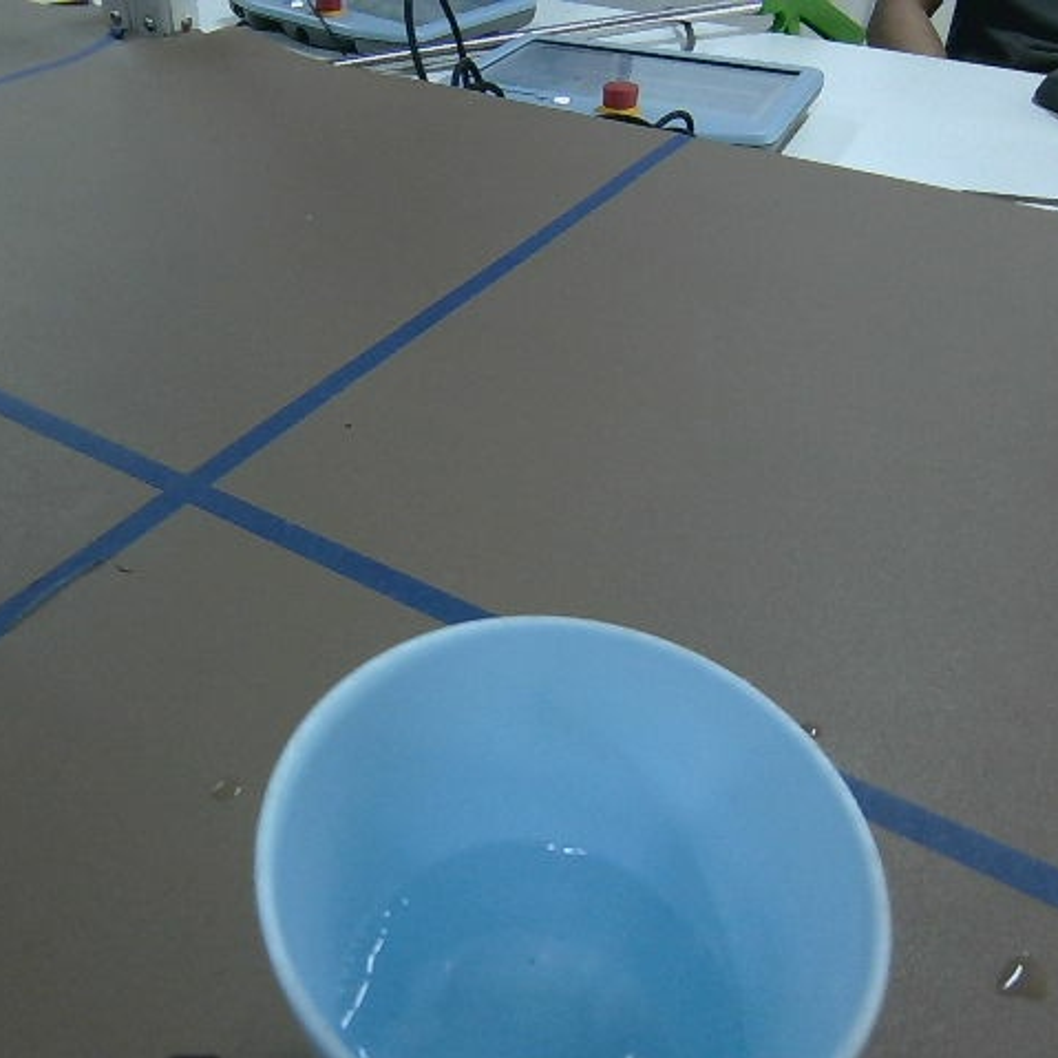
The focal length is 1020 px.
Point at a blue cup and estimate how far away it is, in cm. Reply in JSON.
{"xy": [551, 840], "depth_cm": 18.1}
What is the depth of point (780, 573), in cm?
29.1
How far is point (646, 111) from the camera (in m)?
0.83
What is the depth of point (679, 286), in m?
0.43
